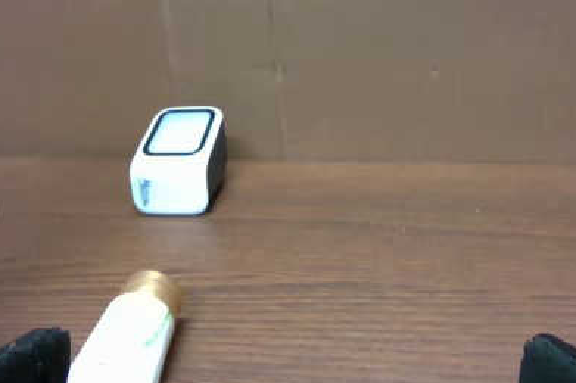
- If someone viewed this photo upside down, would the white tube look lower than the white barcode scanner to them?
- No
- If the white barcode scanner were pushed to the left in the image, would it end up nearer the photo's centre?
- No
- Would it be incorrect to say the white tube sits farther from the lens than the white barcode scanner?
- Yes
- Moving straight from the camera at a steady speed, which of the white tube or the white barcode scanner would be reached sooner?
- The white tube
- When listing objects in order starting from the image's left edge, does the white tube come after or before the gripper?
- Before
